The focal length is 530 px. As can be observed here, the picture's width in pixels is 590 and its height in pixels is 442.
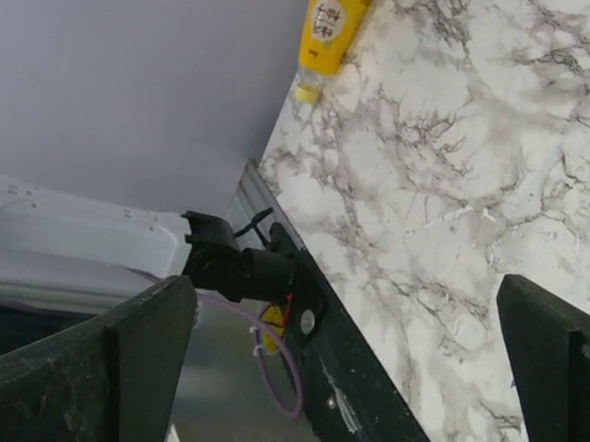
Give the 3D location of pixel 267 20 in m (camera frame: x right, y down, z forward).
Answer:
(-0.039, -0.300, 0.805)

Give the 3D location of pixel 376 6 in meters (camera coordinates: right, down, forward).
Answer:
(0.100, -0.261, 0.637)

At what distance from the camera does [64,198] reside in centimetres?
55.9

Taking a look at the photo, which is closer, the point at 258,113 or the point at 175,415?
the point at 258,113

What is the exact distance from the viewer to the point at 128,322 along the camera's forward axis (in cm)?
11.3

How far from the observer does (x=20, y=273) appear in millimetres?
871

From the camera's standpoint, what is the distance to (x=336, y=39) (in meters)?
0.656

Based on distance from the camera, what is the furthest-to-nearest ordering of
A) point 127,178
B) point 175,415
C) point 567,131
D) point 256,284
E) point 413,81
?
1. point 175,415
2. point 127,178
3. point 256,284
4. point 413,81
5. point 567,131

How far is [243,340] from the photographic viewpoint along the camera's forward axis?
77.5 cm

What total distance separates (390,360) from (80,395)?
42.0cm

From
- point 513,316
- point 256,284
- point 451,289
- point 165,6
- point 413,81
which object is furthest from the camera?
point 165,6

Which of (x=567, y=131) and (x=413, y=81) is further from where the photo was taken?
(x=413, y=81)

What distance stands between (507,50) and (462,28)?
7.1 centimetres

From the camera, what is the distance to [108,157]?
0.842m

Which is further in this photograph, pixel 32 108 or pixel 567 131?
pixel 32 108

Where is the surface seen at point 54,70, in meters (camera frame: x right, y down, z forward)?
(-0.321, -0.204, 0.767)

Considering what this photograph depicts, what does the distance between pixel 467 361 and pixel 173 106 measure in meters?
0.603

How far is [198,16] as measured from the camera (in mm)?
780

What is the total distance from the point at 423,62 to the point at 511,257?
0.243 m

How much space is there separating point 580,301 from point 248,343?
1.683 ft

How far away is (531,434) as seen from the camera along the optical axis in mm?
118

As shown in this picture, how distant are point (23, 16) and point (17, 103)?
0.383 ft

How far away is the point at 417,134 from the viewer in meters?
0.512
